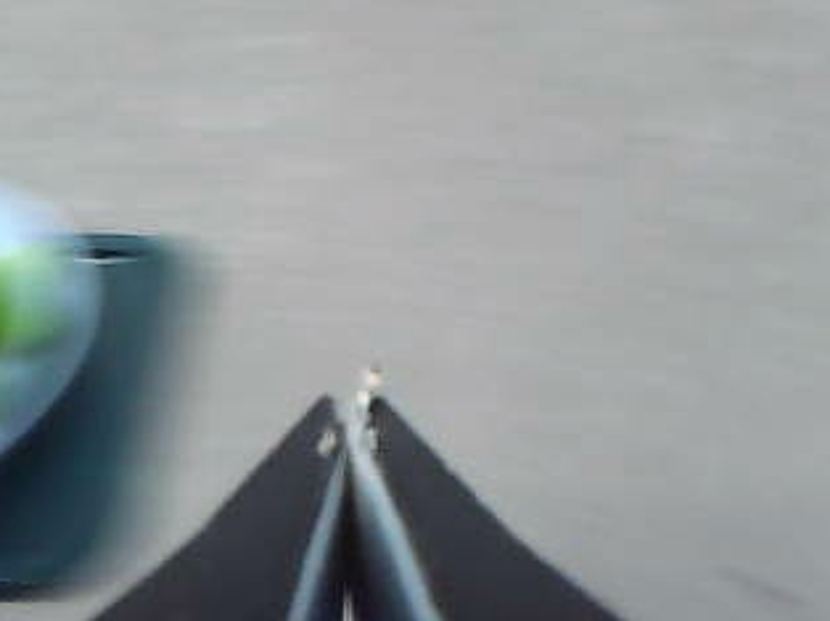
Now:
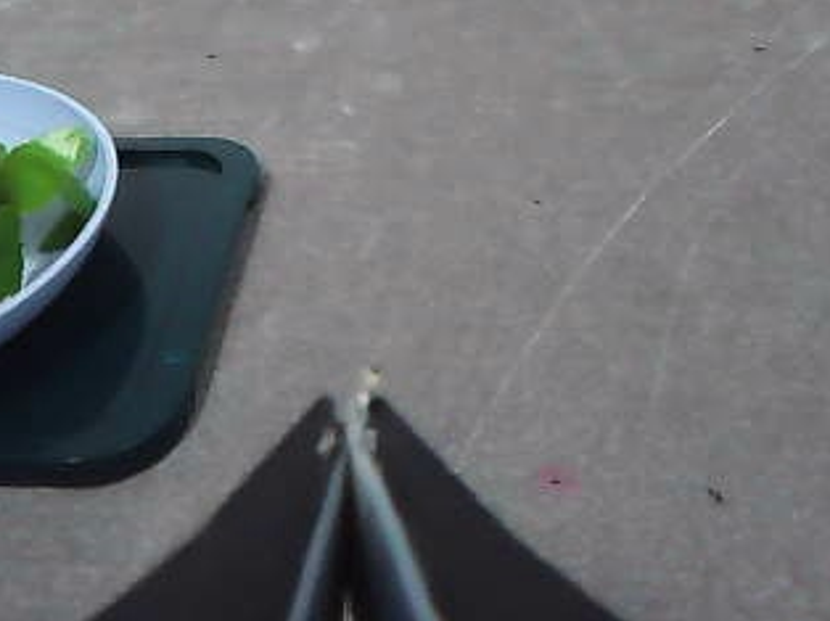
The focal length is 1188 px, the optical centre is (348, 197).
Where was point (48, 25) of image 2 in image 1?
[3, 95]
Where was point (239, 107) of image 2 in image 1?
[187, 195]
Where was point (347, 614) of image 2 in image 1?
on the gripper
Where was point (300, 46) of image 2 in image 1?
[243, 126]
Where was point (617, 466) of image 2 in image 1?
hidden
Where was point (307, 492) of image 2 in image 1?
on the gripper
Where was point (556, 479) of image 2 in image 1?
hidden
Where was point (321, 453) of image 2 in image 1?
on the gripper
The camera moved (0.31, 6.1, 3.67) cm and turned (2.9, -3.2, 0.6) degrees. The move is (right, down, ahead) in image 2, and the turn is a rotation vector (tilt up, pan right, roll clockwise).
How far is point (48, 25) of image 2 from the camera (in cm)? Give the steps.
Same point in image 1: (3, 95)
Lens distortion: small
With the camera's turn undone = (3, 95) rotated by (-2.9, 3.2, -0.6) degrees = (74, 160)
Shift in y = 160 - 25 = 135 px
Pixels from centre = 160 - 197 = -37 px
Depth = (focal length × move down - pixels from centre × move ahead) / shift = (1188 × 6.1 - (-37) × 3.67) / 135 = (7246.8 - (-135.79)) / 135 = 7382.59 / 135 = 54.7 cm
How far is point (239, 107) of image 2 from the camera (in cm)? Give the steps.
Same point in image 1: (187, 195)
Lens distortion: small
With the camera's turn undone = (187, 195) rotated by (-2.9, 3.2, -0.6) degrees = (254, 256)
Shift in y = 256 - 107 = 149 px
Pixels from centre = 256 - 197 = 59 px
Depth = (focal length × move down - pixels from centre × move ahead) / shift = (1188 × 6.1 - 59 × 3.67) / 149 = (7246.8 - 216.53) / 149 = 7030.27 / 149 = 47.2 cm
